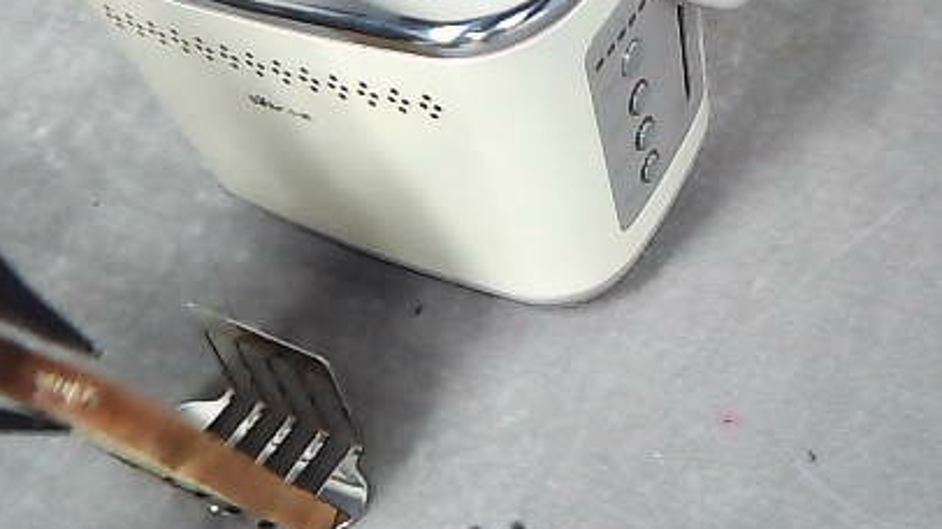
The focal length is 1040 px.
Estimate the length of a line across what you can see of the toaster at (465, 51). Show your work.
Physical span ≈ 24.4 cm
Opposite edges: (124, 51), (701, 51)
Span in pixels = 701 - 124 = 577 px
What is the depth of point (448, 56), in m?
0.340
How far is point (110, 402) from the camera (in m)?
0.350
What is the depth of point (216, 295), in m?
0.539
